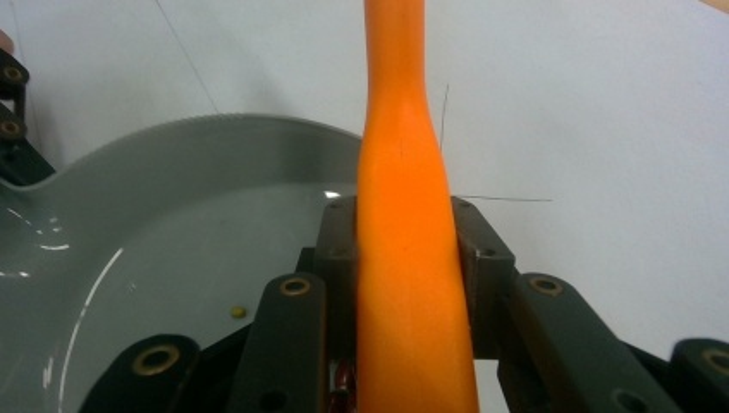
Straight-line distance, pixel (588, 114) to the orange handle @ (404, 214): 16 cm.
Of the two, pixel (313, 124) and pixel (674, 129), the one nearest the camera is pixel (313, 124).
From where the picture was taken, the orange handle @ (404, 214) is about 9 cm away.
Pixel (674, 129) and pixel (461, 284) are 18 cm apart.
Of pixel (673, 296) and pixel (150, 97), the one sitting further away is pixel (150, 97).
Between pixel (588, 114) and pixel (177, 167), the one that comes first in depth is pixel (177, 167).
